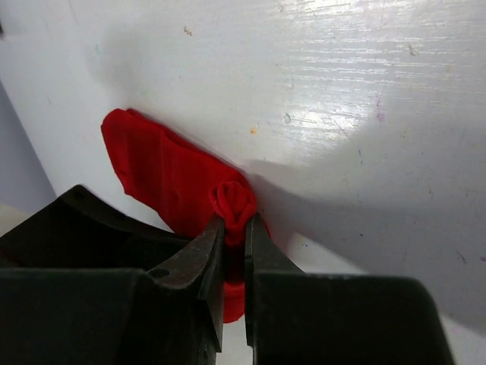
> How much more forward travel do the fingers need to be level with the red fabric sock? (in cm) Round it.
4 centimetres
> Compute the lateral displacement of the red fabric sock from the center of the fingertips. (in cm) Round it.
left by 5 centimetres
